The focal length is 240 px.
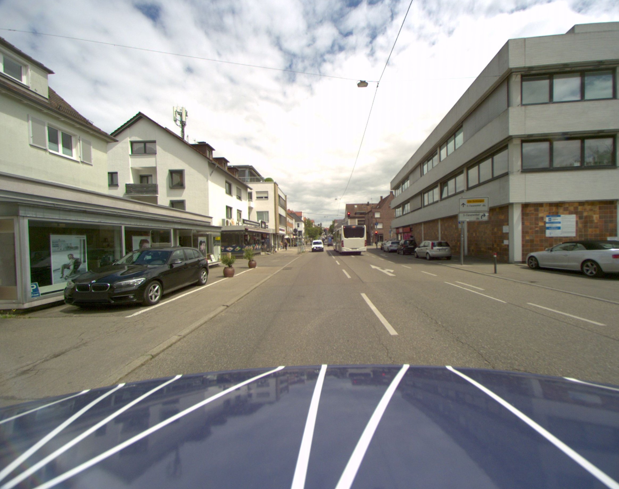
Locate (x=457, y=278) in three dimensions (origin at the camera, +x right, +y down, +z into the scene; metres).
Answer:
(6.30, 1.47, 9.87)

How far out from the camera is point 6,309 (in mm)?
5615

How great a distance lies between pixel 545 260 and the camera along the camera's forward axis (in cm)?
1022

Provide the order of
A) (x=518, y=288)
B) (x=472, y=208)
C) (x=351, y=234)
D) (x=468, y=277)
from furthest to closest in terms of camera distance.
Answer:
(x=351, y=234) → (x=472, y=208) → (x=468, y=277) → (x=518, y=288)

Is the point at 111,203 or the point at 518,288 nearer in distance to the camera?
the point at 518,288

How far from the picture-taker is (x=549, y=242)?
12635 millimetres

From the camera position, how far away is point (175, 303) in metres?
7.11

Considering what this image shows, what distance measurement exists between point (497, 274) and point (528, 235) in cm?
472

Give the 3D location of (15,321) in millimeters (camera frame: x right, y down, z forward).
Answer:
(-6328, 1664, 5695)

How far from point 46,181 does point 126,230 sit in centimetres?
782

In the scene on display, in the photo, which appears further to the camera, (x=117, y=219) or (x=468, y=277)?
(x=468, y=277)

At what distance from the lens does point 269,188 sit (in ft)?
126

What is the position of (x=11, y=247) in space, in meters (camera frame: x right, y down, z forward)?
(-6.28, 0.07, 5.58)

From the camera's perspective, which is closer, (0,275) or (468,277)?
(0,275)

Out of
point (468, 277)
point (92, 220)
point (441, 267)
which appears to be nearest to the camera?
point (92, 220)

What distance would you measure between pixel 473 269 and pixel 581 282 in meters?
4.62

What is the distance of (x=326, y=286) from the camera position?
9.01m

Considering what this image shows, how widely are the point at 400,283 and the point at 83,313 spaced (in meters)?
9.26

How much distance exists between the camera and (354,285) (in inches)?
350

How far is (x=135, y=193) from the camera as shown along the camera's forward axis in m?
22.0

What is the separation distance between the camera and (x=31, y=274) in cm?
579

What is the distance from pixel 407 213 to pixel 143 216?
33482 millimetres

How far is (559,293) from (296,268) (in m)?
12.3
